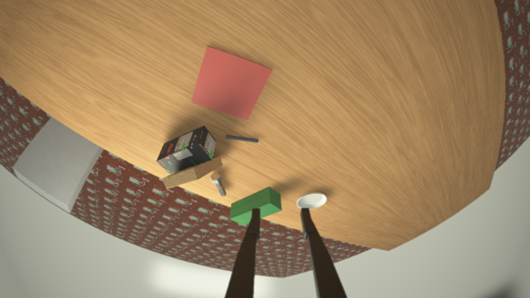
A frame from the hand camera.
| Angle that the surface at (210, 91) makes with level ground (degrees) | 0 |
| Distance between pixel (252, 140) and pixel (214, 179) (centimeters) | 10.7 |
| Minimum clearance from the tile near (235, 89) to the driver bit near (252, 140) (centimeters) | 3.2 |
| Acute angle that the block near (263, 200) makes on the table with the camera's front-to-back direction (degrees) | 54 |
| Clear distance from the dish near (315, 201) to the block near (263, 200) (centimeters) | 3.8 |
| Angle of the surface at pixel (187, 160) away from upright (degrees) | 90 |
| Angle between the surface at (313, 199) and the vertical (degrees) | 89 |
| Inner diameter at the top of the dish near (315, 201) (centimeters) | 6.3 |
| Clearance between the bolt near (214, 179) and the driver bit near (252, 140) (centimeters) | 8.5 |
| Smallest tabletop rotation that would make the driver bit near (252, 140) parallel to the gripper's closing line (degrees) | 13 |
